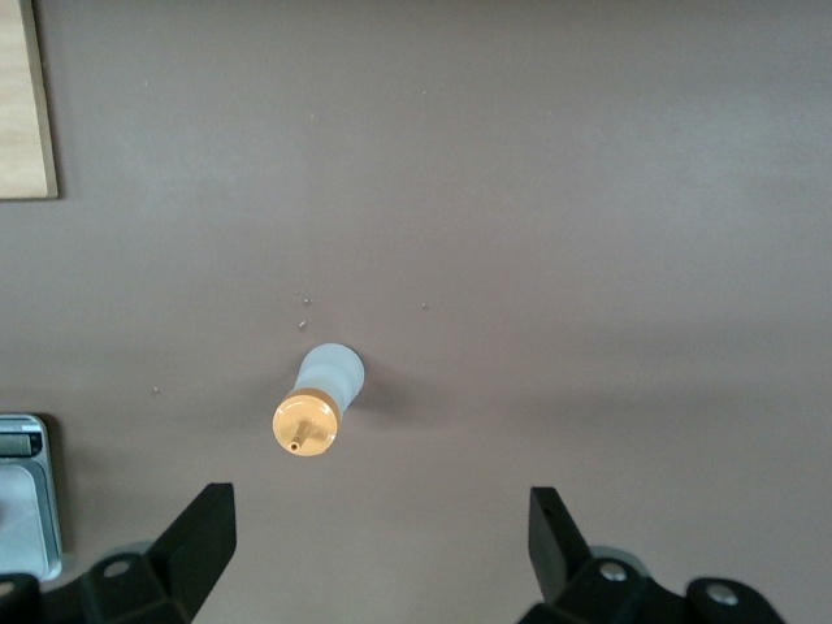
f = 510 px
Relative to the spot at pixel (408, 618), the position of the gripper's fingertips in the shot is higher.
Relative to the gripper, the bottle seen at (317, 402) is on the left.
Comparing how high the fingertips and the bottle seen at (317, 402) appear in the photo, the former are lower.
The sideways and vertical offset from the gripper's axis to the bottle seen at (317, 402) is 2.7 inches to the left and 1.5 inches down.
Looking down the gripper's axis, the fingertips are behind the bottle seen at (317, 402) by 9.4 inches.
